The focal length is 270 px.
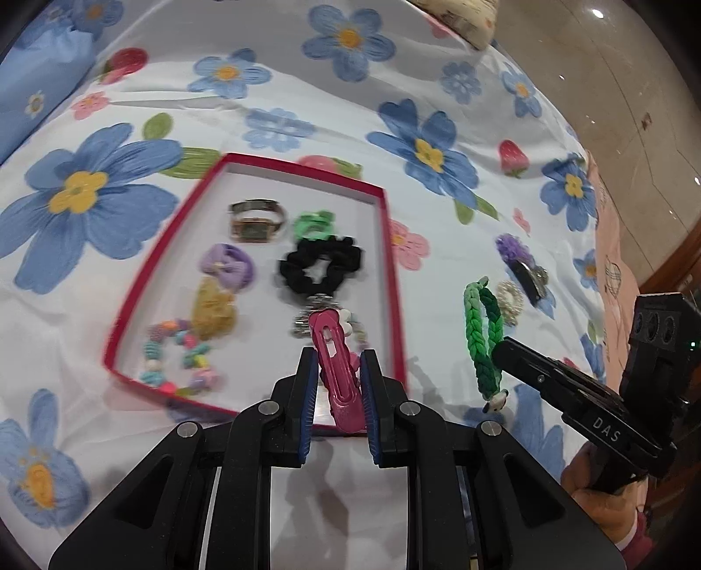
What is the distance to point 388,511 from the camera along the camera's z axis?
0.132 meters

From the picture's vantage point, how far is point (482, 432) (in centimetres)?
6.5

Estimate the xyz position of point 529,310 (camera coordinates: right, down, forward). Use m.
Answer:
(0.314, 0.035, 0.361)

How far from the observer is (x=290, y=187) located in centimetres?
32.2

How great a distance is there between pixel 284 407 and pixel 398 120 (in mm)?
571

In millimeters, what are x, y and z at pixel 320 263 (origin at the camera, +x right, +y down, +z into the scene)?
(-17, -23, 251)

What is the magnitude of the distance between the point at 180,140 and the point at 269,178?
0.149 meters

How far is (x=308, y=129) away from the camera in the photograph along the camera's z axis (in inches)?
15.11

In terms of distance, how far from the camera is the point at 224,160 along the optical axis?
0.291 m

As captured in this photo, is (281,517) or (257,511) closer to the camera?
(257,511)

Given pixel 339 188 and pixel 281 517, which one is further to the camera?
pixel 339 188

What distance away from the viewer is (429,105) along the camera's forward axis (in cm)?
46.5

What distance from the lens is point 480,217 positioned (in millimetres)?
455

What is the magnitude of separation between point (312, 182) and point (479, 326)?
0.878 feet

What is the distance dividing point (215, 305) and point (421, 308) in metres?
0.201

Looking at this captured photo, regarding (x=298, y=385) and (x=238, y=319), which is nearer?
(x=298, y=385)

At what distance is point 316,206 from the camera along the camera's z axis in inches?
12.40

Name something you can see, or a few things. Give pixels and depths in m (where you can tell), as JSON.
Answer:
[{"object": "pastel bead bracelet", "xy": [180, 360]}, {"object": "glossy pink hair clip", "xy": [335, 364], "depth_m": 0.120}, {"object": "metal wristwatch", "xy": [256, 222], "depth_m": 0.245}, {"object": "black scrunchie", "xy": [322, 265], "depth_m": 0.249}, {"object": "flowered bedsheet", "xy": [110, 110]}, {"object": "red box", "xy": [391, 286], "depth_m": 0.244}]
